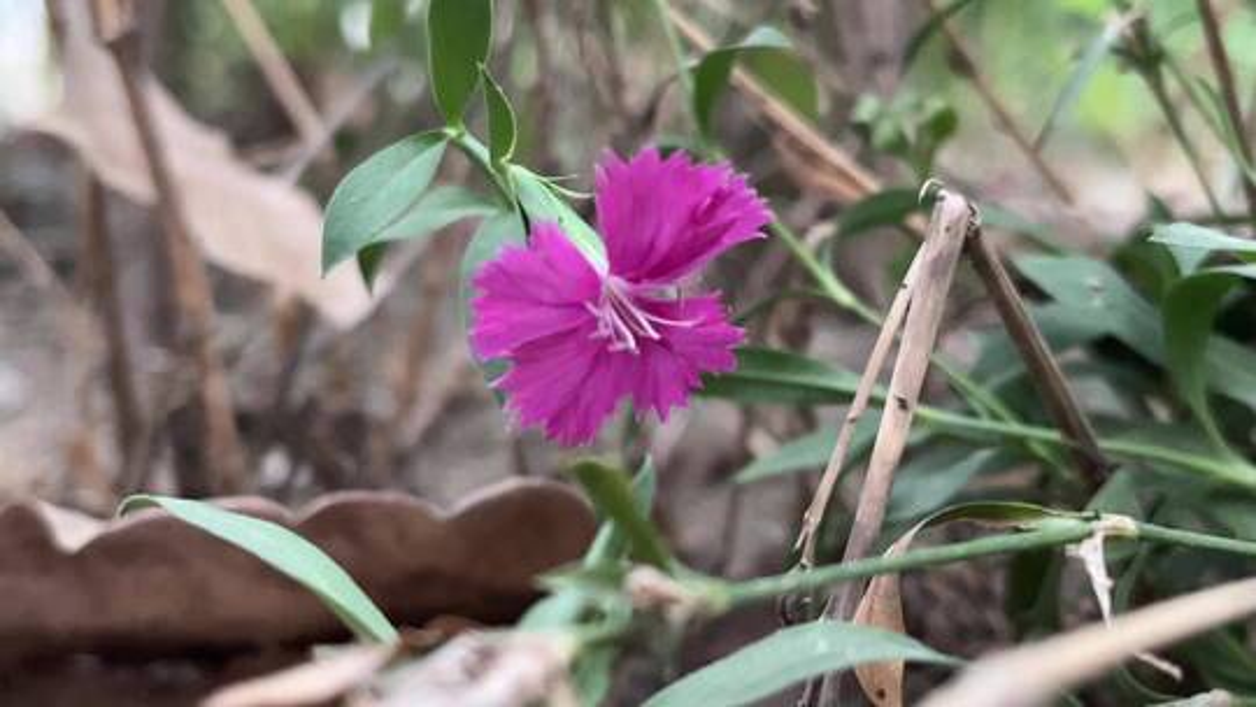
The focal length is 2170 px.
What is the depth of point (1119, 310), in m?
0.303
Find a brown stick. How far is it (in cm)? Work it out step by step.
Pixel: (908, 377)
Edges: (843, 615), (959, 196)
Size in pixels = √((959 - 843)² + (615 - 196)²) = 435 px
Physical size ≈ 4.8 cm
Depth = focal length × physical size / size in pixels = 2170 × 4.8 / 435 = 23.9 cm
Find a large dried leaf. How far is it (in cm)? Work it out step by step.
Pixel: (203, 184)
Edges: (63, 77), (368, 312)
Size in pixels = √((368 - 63)² + (312 - 77)²) = 385 px
Physical size ≈ 6.8 cm
Depth = focal length × physical size / size in pixels = 2170 × 6.8 / 385 = 38.3 cm
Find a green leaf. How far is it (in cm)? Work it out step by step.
Pixel: (282, 559)
Edges: (131, 496), (396, 631)
Size in pixels = √((396 - 131)² + (631 - 496)²) = 297 px
Physical size ≈ 2.9 cm
Depth = focal length × physical size / size in pixels = 2170 × 2.9 / 297 = 21.2 cm
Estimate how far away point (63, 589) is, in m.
0.268
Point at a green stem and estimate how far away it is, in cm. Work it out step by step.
Pixel: (903, 561)
Edges: (717, 598), (1089, 529)
Size in pixels = √((1089 - 717)² + (598 - 529)²) = 378 px
Physical size ≈ 3.6 cm
Depth = focal length × physical size / size in pixels = 2170 × 3.6 / 378 = 20.7 cm
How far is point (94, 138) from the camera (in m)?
0.365
